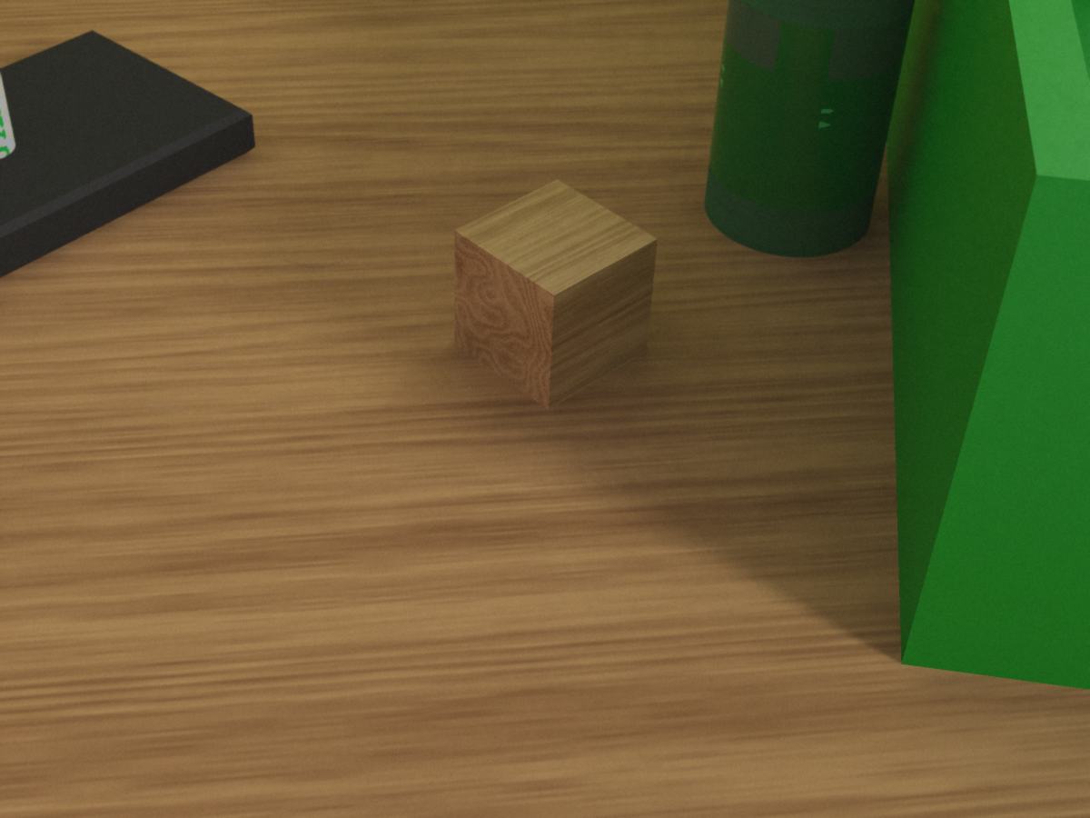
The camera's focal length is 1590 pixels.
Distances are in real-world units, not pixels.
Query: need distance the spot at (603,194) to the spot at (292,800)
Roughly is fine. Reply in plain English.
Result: About 222 mm, straight-line.
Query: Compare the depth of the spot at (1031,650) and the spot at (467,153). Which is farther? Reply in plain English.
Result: The spot at (467,153).
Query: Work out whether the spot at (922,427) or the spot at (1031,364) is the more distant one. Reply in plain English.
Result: The spot at (922,427) sits farther back.
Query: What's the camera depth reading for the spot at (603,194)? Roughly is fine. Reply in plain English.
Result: Roughly 465 mm.
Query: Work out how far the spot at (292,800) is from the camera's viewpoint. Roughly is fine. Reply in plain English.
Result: 303 mm or so.
